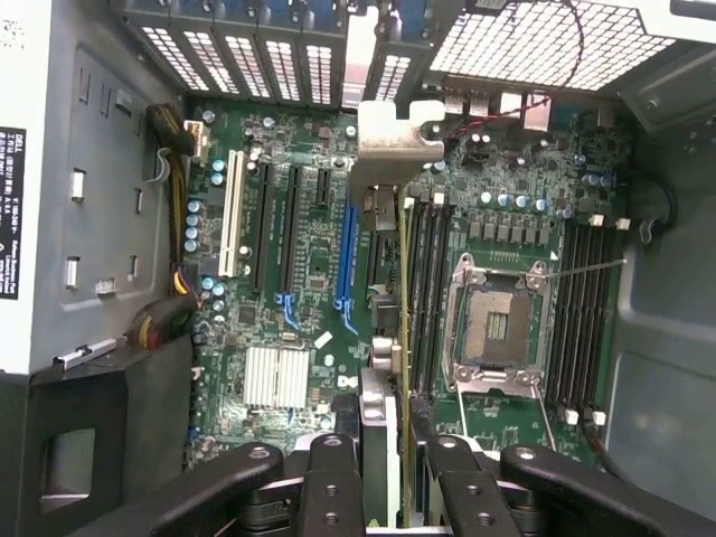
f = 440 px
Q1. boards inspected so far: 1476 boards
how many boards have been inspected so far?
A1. 1476 boards

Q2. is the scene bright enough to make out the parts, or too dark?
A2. bright enough

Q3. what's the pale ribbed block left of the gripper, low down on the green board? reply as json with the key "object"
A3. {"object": "heatsink"}

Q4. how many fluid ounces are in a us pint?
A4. 16 fluid ounces

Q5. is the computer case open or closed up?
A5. it's open, with the insides exposed.

Q6. Can you tell me whether the point at (396, 73) or the motherboard at (280, 280) is closer to the camera?
A6. The point at (396, 73).

